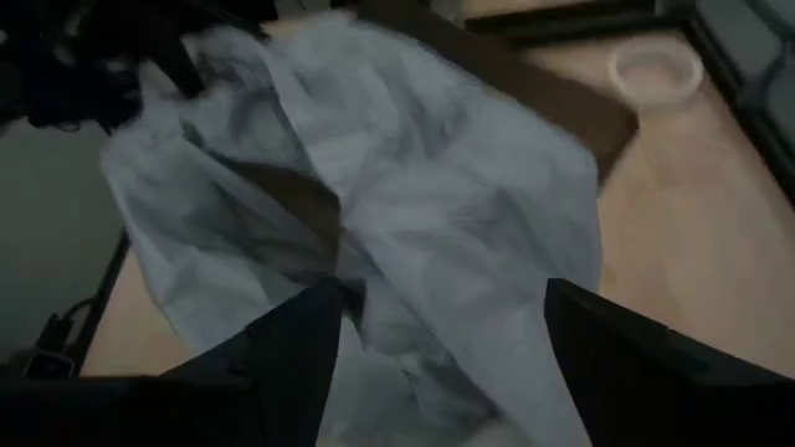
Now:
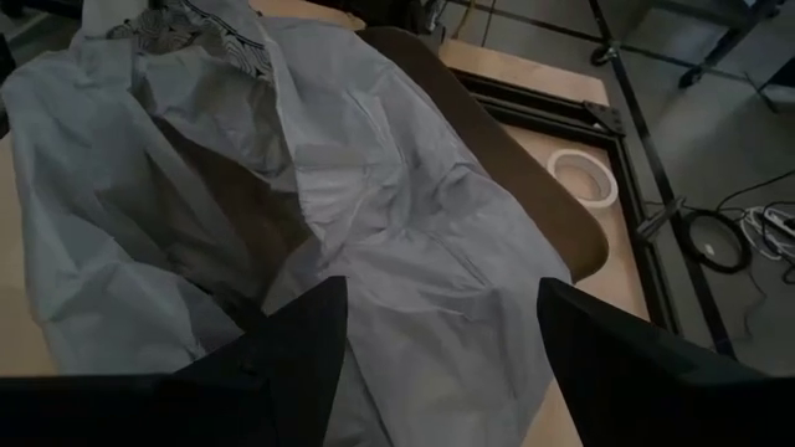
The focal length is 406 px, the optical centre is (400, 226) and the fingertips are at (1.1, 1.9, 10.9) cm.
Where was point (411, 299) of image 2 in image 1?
[423, 218]
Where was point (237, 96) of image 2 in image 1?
[263, 111]
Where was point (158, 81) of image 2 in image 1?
[201, 123]
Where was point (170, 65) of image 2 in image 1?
[208, 108]
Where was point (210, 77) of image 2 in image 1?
[239, 106]
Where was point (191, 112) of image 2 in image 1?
[233, 137]
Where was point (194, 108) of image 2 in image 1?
[234, 134]
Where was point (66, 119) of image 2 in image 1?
[146, 172]
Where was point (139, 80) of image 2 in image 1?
[189, 127]
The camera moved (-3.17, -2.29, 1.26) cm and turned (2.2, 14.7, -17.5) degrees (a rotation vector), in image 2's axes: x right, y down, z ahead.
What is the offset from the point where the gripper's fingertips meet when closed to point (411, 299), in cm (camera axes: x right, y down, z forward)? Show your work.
Match in image 1: (423, 218)
Lens distortion: small
Corrected for the turn = (423, 218) rotated by (-2.2, -14.7, 17.5) degrees = (318, 225)
Parallax in x = 318 - 411 = -93 px
Pixels from centre = 318 - 400 = -82 px
Depth = (focal length * move right - pixels from centre * move ahead) / parallax = (406 * (-3.17) - (-82) * 1.26) / (-93) = (-1287.02 - (-103.32)) / (-93) = -1183.7 / (-93) = 12.7 cm
Right of the camera = (x - centre x) * depth / focal length = (411 - 400) * 12.7 / 406 = 0.3 cm
Down from the camera = (y - centre y) * depth / focal length = (299 - 226) * 12.7 / 406 = 2.3 cm
Offset = (right, down, depth) - fingertips = (0.3, 2.3, 12.7) - (1.1, 1.9, 10.9) = (-0.8, 0.4, 1.8) cm
Between the fingers? no
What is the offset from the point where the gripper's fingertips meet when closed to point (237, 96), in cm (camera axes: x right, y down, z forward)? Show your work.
Match in image 1: (263, 111)
Lens distortion: small
Corrected for the turn = (263, 111) rotated by (-2.2, -14.7, 17.5) degrees = (183, 59)
Parallax in x = 183 - 237 = -54 px
Pixels from centre = 183 - 400 = -217 px
Depth = (focal length * move right - pixels from centre * move ahead) / parallax = (406 * (-3.17) - (-217) * 1.26) / (-54) = (-1287.02 - (-273.42)) / (-54) = -1013.6 / (-54) = 18.8 cm
Right of the camera = (x - centre x) * depth / focal length = (237 - 400) * 18.8 / 406 = -7.5 cm
Down from the camera = (y - centre y) * depth / focal length = (96 - 226) * 18.8 / 406 = -6.0 cm
Offset = (right, down, depth) - fingertips = (-7.5, -6.0, 18.8) - (1.1, 1.9, 10.9) = (-8.6, -7.9, 7.9) cm
Between the fingers? no
